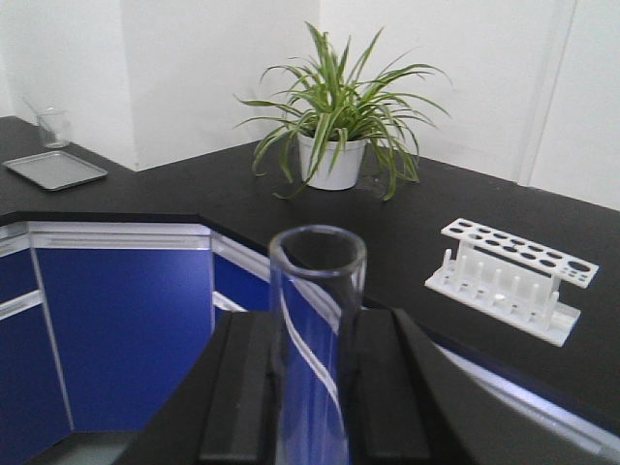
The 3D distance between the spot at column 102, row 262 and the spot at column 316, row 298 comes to 109 cm.
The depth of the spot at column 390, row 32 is 142 cm.
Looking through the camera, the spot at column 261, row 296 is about 103 cm away.
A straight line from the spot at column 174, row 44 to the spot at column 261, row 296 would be 65 cm long.
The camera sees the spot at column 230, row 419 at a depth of 8 cm.
